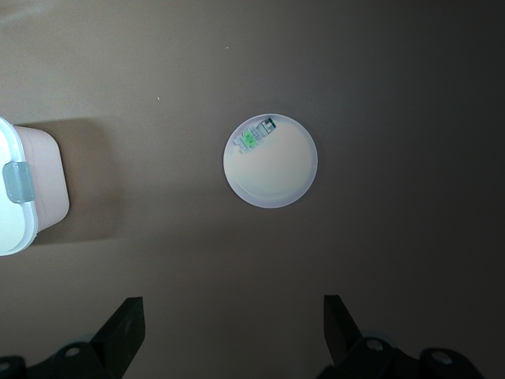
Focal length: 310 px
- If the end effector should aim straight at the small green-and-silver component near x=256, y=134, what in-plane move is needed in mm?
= right 18 and up 117
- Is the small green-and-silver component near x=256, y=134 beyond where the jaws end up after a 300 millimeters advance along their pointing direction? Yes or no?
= yes
